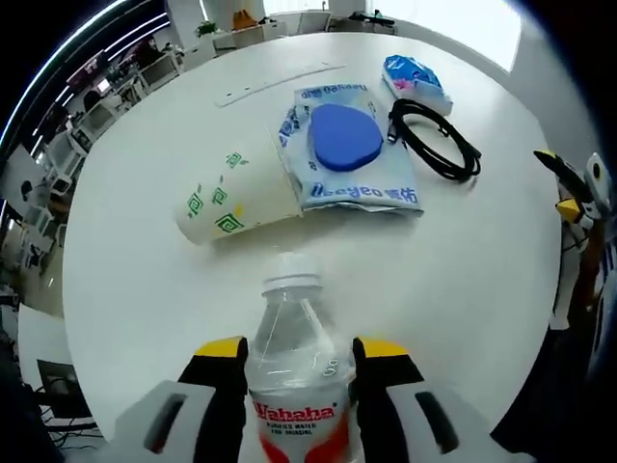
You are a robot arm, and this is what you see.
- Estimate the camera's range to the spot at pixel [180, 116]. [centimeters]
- Depth: 29.1 cm.
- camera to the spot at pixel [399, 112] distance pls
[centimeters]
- About 18.4 cm from the camera.
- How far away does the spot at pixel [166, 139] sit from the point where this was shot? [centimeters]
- Around 26.1 cm.
